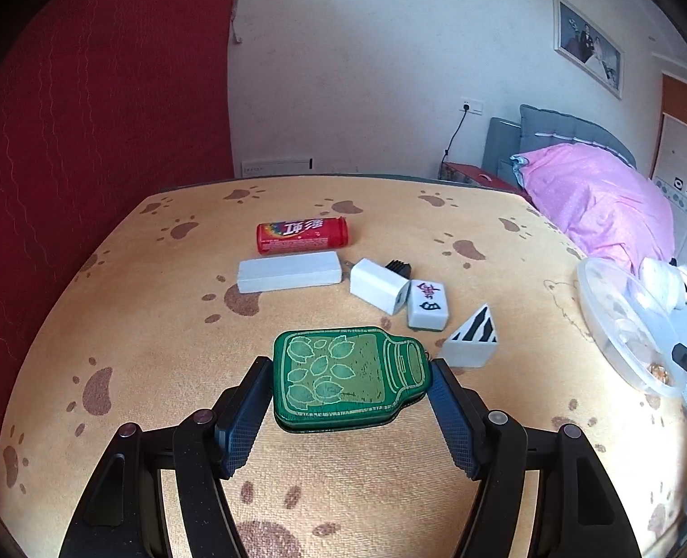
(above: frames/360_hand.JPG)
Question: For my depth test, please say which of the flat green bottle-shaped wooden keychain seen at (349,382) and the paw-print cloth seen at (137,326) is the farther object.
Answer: the paw-print cloth

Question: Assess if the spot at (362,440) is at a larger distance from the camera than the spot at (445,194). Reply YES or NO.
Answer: NO

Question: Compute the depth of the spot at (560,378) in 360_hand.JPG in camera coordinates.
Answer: 6.6 in

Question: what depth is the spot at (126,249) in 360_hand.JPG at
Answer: 11.3 in

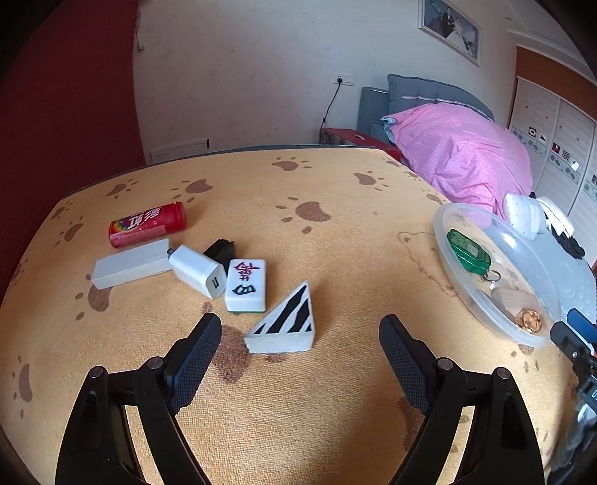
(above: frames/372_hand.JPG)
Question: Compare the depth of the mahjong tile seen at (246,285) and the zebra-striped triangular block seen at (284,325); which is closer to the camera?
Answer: the zebra-striped triangular block

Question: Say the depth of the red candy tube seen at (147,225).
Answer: 7.8 in

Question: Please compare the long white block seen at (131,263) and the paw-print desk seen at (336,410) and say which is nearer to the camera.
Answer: the paw-print desk

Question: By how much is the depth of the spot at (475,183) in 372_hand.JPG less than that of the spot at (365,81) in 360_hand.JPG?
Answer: 15.6 in

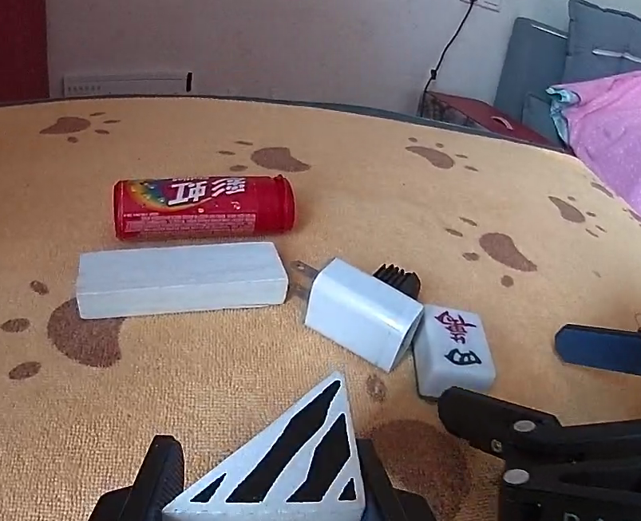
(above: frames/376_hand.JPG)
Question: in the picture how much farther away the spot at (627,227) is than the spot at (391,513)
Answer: 13.1 in

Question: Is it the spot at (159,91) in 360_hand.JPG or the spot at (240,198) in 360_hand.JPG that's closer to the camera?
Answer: the spot at (240,198) in 360_hand.JPG

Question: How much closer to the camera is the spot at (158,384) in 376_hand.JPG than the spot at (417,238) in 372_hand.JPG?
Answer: 3.1 in

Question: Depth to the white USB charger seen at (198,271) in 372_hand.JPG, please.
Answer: 6.1 in

